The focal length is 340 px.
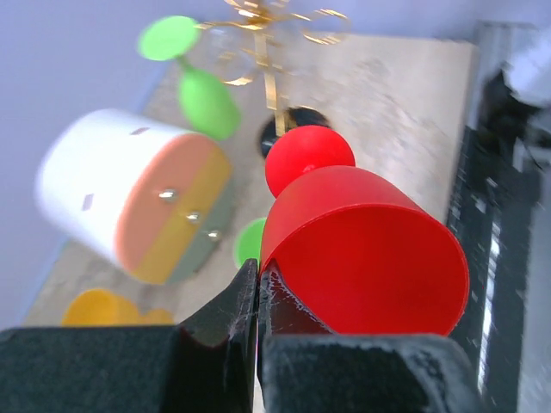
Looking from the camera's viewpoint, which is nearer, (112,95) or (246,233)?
(246,233)

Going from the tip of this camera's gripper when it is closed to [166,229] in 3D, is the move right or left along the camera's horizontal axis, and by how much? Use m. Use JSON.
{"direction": "left", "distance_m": 0.151}

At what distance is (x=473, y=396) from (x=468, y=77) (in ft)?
2.556

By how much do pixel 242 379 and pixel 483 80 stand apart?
0.766 m

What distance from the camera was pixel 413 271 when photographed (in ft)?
0.545

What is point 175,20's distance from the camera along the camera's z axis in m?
0.424

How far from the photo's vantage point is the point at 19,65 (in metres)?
0.573

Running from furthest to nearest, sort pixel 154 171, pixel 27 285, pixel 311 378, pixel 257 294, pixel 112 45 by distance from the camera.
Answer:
pixel 112 45 → pixel 27 285 → pixel 154 171 → pixel 257 294 → pixel 311 378

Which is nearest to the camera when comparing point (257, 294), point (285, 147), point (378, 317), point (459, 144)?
point (257, 294)

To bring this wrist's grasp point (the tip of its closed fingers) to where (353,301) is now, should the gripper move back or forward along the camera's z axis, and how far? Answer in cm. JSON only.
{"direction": "forward", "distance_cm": 3.6}

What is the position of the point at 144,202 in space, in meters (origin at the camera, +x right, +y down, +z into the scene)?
(-0.170, -0.009, 0.419)

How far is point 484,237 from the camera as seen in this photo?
1.750ft

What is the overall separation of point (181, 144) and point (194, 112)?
0.077 m

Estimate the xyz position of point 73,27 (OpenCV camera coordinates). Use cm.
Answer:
(-40.2, -35.6, 64.6)

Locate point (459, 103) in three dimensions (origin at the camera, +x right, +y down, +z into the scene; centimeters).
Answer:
(34.8, -20.5, 64.3)

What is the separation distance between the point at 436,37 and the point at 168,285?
785 mm

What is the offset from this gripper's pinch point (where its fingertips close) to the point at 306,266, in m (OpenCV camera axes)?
(0.024, 0.007, 0.042)

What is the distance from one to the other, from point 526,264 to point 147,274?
0.563m

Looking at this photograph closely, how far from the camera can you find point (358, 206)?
0.121m

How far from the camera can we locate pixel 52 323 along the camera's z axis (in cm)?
63.4

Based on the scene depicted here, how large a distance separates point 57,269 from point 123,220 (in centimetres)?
40.2

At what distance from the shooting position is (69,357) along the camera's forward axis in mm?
31

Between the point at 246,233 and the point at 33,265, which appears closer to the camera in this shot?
the point at 246,233

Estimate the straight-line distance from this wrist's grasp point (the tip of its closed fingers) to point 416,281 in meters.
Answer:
0.078

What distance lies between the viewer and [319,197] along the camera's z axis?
13.6 cm

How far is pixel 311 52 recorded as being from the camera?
775mm

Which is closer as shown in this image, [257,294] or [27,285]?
[257,294]
